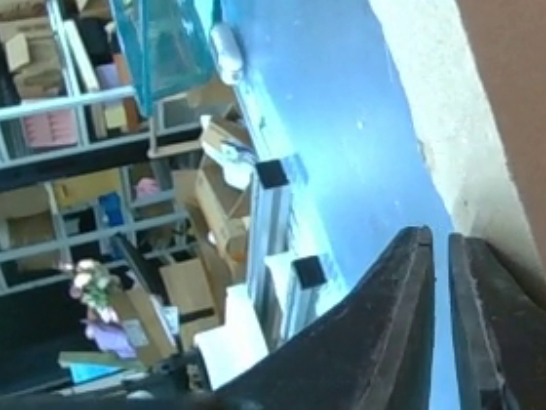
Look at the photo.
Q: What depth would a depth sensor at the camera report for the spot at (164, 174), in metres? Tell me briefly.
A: I'd say 4.23m.
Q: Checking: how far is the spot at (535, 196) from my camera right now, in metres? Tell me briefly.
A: I'd say 0.12m.
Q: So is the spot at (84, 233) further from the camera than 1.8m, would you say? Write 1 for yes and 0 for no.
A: 1
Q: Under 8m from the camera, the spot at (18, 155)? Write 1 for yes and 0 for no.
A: 1
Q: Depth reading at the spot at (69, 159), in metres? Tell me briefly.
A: I'd say 4.08m.
